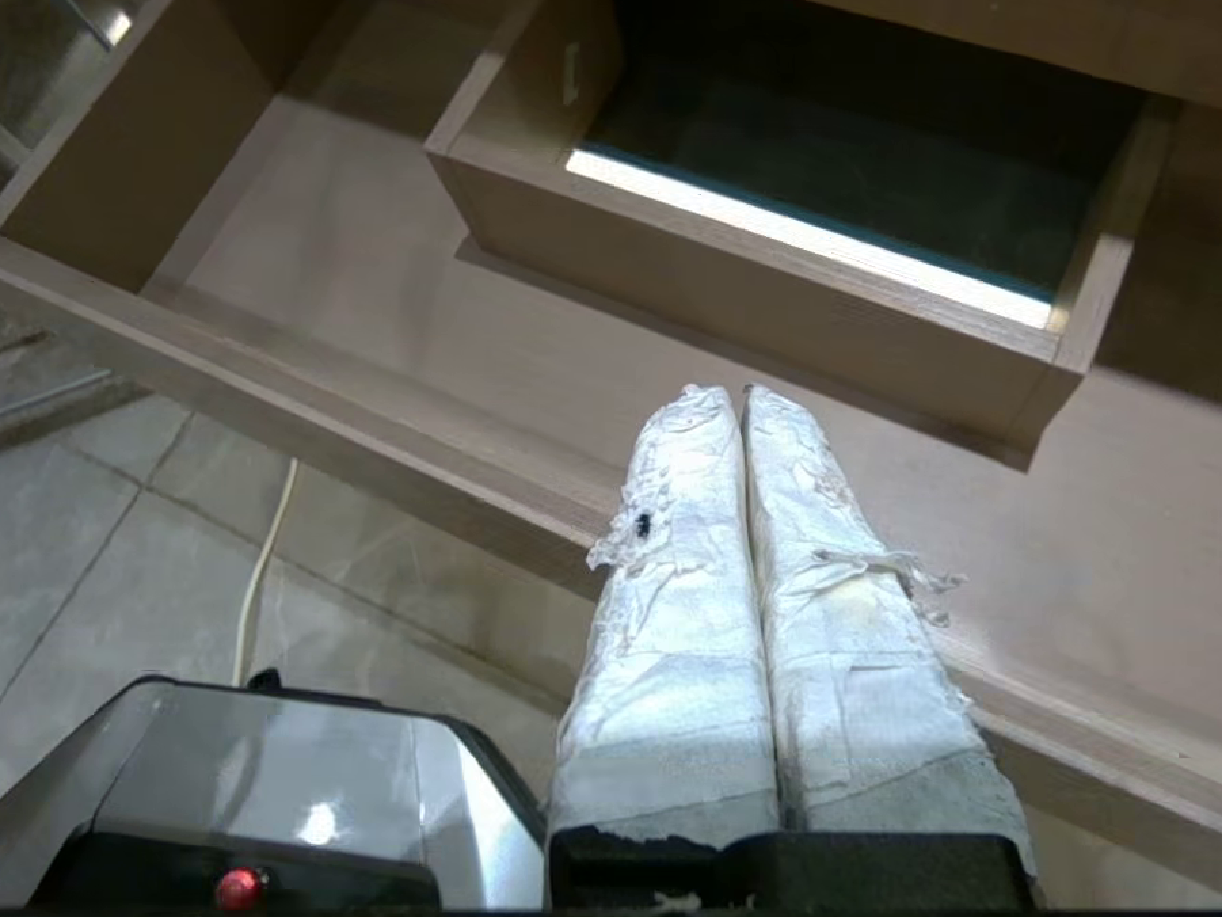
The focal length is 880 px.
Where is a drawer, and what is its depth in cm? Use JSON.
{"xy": [871, 223], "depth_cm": 65.3}
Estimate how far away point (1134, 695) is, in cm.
51.0
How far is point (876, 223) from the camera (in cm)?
65.2
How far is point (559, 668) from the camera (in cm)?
80.8
